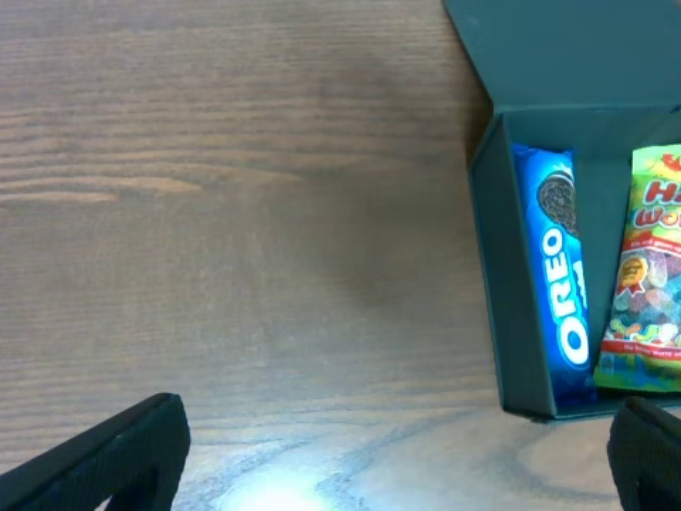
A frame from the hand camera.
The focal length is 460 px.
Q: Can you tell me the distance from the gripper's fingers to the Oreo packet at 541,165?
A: About 26.1 cm
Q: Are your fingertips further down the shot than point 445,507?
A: No
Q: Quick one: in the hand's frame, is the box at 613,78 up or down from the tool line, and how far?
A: 4.4 cm up
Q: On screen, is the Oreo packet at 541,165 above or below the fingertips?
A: Above
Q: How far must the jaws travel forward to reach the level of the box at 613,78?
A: About 25.6 cm
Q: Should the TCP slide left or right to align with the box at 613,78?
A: Right
